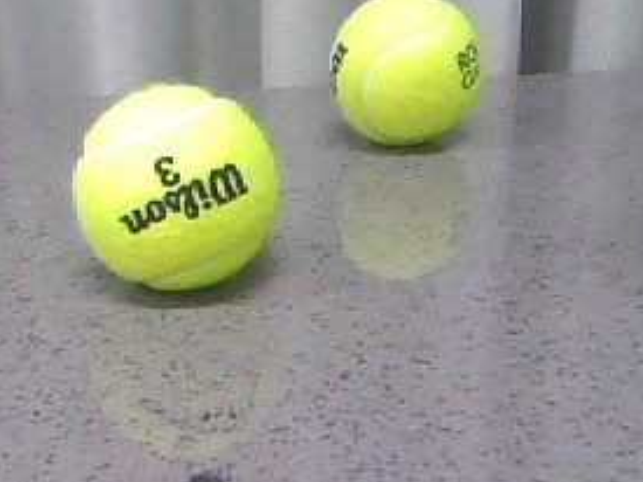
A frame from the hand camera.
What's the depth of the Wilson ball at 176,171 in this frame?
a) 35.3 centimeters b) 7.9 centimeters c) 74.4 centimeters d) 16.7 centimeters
a)
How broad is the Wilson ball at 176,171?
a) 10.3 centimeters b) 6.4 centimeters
b)
